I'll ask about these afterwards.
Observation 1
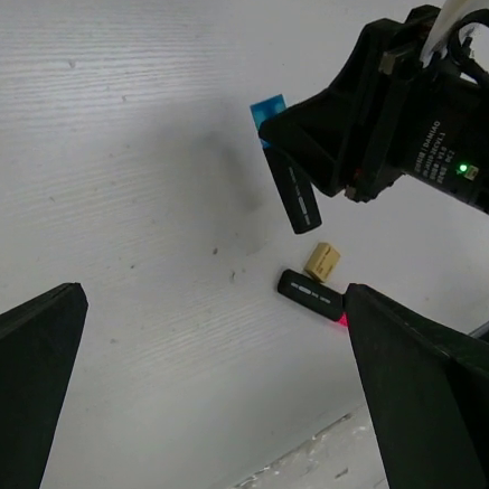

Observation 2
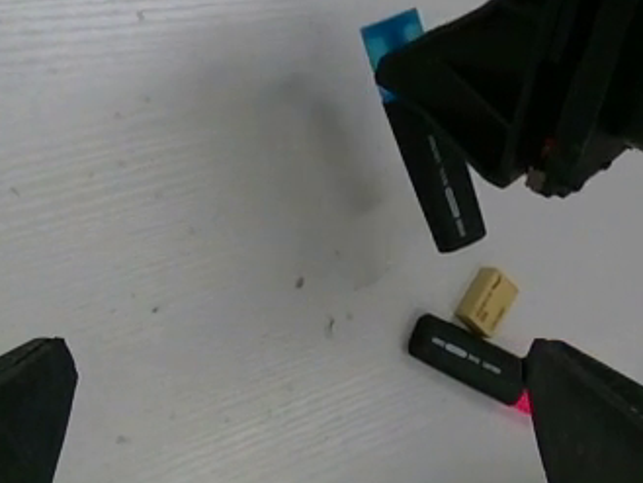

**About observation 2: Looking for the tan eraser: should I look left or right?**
right

